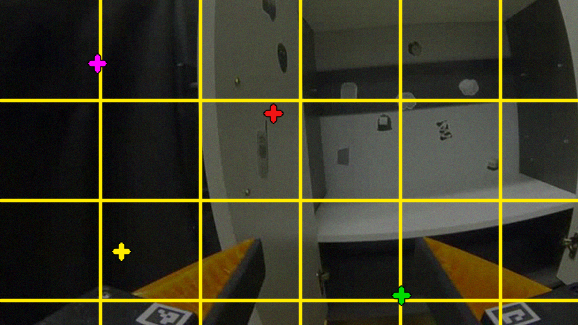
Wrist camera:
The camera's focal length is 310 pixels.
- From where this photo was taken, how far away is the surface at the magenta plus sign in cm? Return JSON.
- {"result_cm": 56.1}
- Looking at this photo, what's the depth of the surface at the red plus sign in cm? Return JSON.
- {"result_cm": 30.5}
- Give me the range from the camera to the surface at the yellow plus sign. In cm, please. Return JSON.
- {"result_cm": 61.4}
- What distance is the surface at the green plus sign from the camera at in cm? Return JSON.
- {"result_cm": 55.5}
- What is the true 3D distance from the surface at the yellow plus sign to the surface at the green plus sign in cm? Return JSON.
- {"result_cm": 62.3}
